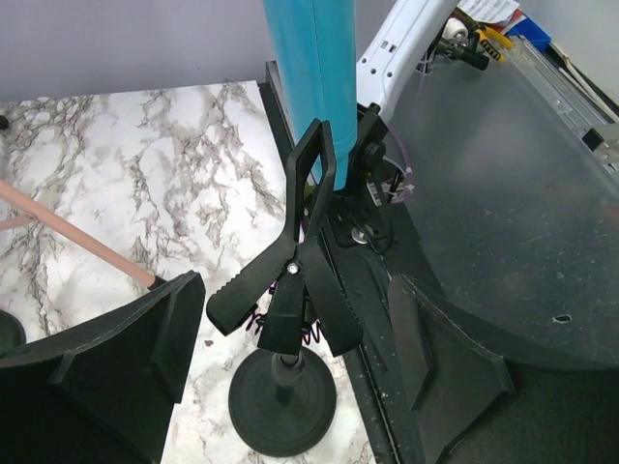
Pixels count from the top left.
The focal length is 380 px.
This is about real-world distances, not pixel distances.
- range pixel (210,307) to pixel (60,176): 518 mm
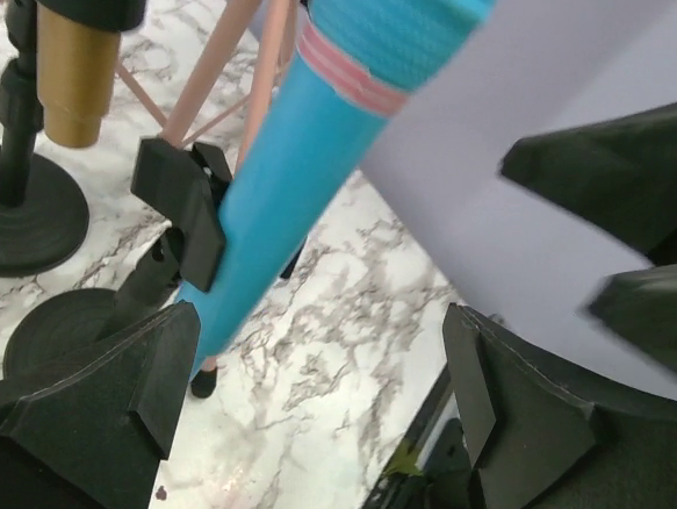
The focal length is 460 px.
- range pixel (548,220) to pixel (1,80): 564 mm
